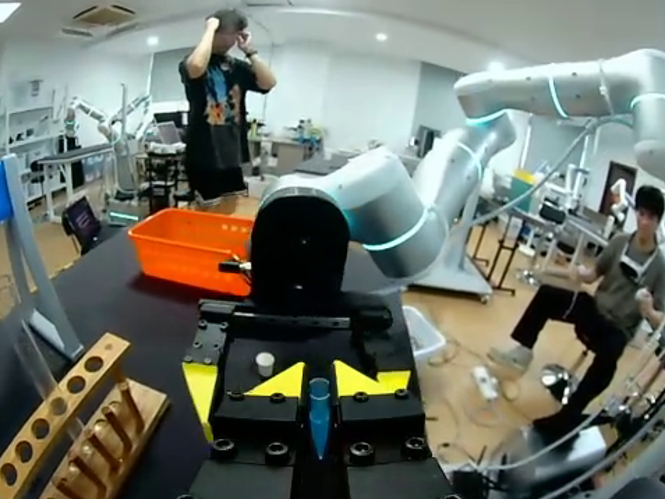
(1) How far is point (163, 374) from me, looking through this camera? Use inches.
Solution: Looks like 11.9 inches.
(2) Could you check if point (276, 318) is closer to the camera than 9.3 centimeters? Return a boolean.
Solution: false
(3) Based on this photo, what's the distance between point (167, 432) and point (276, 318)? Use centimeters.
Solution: The distance is about 19.8 centimeters.
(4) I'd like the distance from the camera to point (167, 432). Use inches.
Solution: Looks like 9.1 inches.
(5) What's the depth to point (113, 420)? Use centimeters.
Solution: Its depth is about 17.2 centimeters.
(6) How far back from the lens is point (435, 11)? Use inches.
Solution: Close to 93.1 inches.
